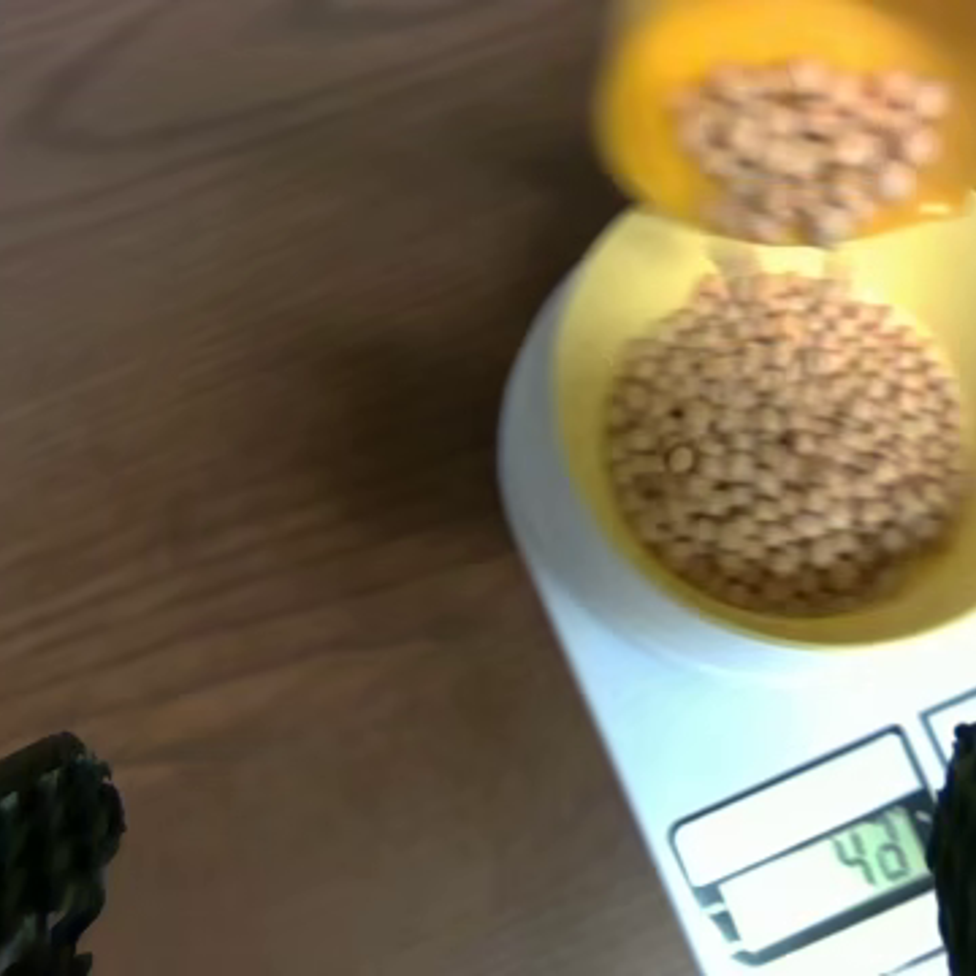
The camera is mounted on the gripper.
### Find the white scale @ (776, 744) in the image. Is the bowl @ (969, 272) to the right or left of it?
right

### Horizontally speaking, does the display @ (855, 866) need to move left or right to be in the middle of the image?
left

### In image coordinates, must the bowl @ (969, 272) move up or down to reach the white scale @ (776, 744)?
down

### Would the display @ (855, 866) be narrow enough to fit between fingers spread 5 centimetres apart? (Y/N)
Y

